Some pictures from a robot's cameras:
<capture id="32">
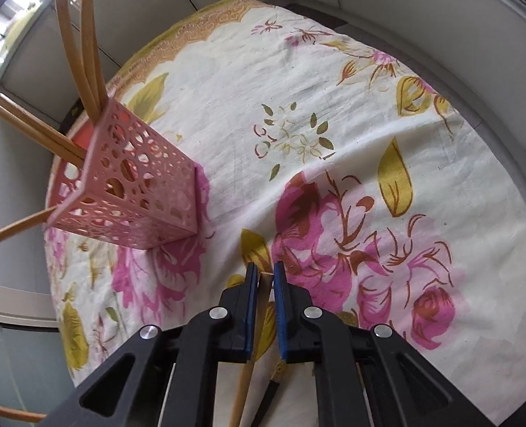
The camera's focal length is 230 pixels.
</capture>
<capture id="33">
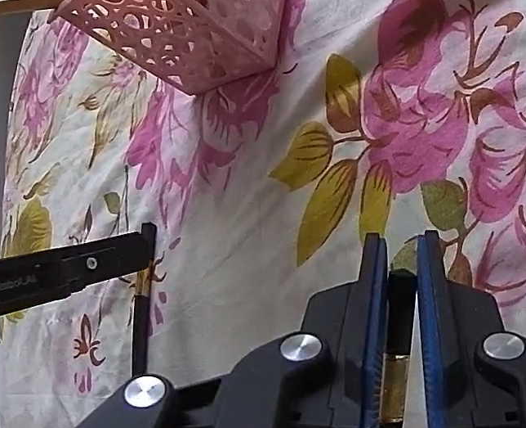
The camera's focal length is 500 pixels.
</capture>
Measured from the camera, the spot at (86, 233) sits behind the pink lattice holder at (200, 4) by 13 centimetres.
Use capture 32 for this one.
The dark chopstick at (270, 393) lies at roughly 11 centimetres from the camera.
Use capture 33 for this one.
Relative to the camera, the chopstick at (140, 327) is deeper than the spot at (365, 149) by 7 centimetres.
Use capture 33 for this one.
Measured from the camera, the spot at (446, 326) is 8 centimetres away.
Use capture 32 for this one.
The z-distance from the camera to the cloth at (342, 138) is 15 centimetres.
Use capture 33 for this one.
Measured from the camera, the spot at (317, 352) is 8 centimetres away.
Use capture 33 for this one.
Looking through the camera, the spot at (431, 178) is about 18 centimetres away.
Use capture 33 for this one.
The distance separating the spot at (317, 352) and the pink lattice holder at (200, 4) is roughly 18 centimetres.
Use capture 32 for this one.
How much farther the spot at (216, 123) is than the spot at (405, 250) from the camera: 8 centimetres.
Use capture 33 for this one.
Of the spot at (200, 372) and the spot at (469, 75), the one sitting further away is the spot at (200, 372).
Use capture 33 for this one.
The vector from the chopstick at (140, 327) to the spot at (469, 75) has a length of 21 centimetres.
